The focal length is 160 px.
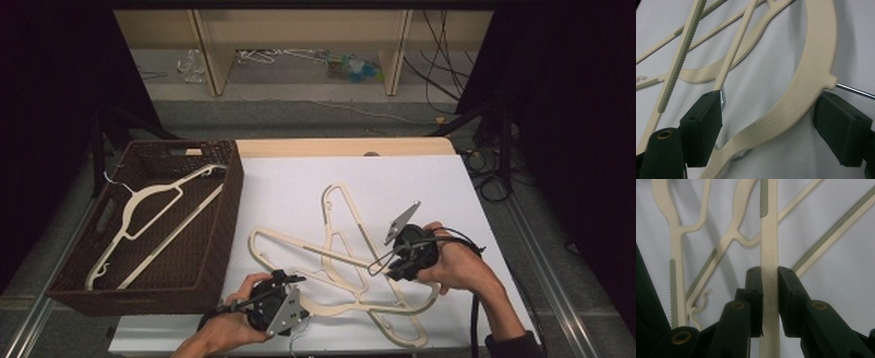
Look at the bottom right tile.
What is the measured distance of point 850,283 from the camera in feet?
0.548

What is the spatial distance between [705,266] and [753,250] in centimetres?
5.5

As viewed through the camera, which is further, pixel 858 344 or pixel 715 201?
pixel 715 201

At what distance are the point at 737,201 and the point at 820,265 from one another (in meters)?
0.111

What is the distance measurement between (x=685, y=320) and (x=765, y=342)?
116mm

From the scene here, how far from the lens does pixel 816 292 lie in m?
0.169

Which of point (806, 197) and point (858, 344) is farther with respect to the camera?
point (806, 197)

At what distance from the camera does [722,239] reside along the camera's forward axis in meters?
0.176

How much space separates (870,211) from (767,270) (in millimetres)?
147

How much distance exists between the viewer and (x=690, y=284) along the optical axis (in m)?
0.178

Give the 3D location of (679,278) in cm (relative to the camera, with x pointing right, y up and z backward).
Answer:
(-8.5, -1.1, -17.8)

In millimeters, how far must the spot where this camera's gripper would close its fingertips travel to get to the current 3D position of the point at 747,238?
76

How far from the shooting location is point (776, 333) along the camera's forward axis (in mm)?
93

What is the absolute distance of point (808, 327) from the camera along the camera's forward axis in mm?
67

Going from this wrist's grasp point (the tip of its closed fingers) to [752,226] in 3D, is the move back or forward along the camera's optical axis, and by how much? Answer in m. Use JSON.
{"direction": "forward", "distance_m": 0.063}

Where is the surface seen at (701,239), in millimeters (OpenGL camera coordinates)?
(-60, 33, -179)

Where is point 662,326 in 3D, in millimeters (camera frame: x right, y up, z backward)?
(-106, -66, -182)

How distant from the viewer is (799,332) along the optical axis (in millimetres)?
77

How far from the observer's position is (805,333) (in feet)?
0.235

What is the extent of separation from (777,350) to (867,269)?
0.135m

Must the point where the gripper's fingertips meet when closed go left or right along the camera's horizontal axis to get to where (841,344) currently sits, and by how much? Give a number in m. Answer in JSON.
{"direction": "right", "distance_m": 0.019}

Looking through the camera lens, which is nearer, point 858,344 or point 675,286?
point 858,344

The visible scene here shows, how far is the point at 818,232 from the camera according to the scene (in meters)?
0.171

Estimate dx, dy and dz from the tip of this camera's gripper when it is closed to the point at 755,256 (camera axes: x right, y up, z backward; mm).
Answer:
(-8, 20, -62)

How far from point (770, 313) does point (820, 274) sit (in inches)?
3.86
